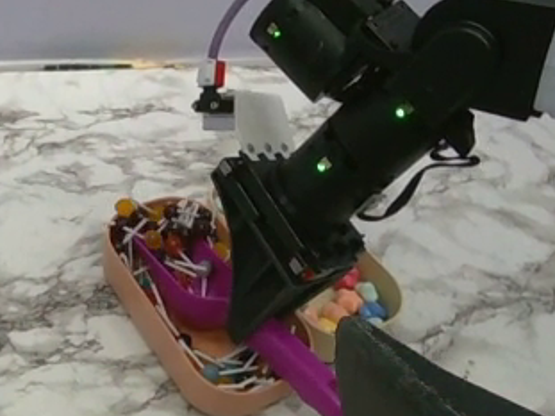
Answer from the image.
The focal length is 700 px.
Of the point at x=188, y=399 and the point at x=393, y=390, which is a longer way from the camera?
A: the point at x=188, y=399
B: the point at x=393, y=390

A

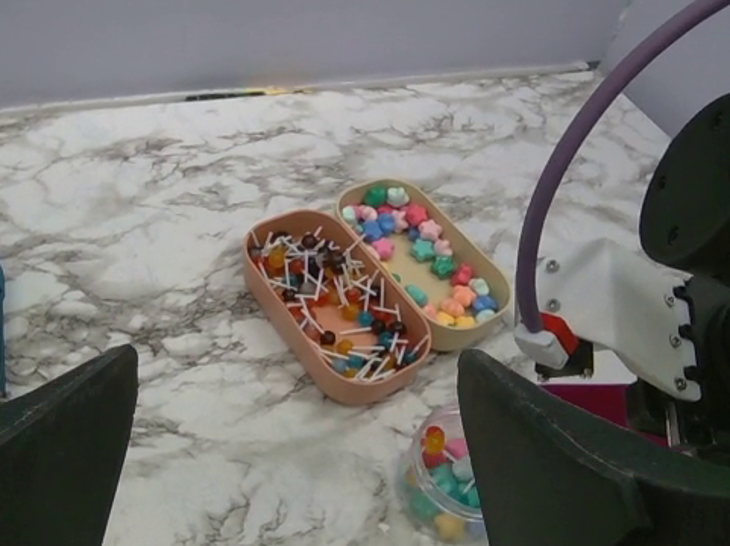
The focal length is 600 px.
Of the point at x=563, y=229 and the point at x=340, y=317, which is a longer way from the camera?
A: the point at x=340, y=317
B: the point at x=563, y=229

B

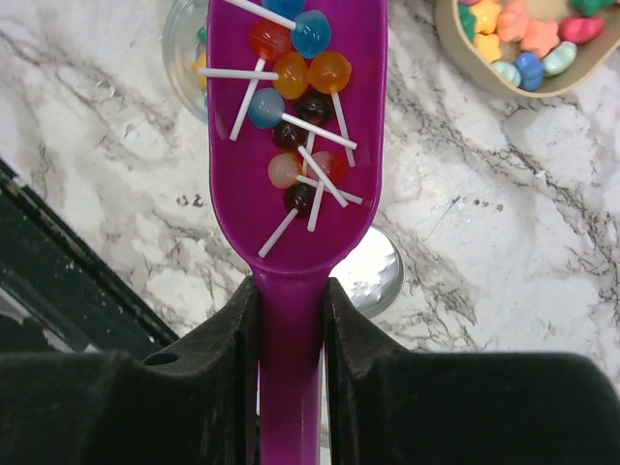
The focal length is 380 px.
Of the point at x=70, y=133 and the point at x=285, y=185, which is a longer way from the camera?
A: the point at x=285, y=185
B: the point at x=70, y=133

B

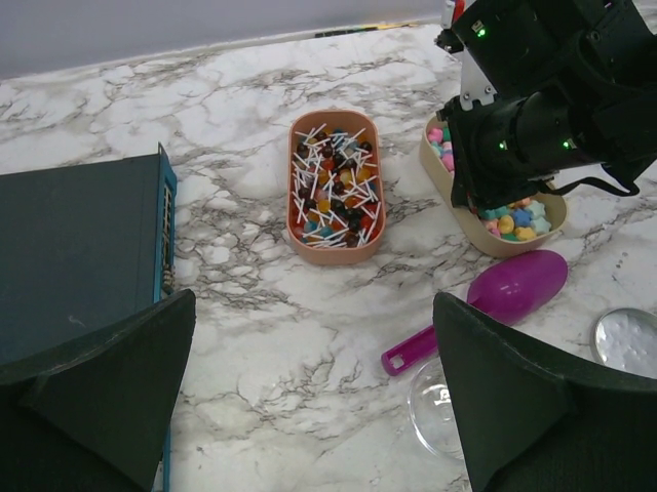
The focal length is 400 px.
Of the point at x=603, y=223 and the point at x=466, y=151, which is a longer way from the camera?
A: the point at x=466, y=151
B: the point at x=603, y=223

B

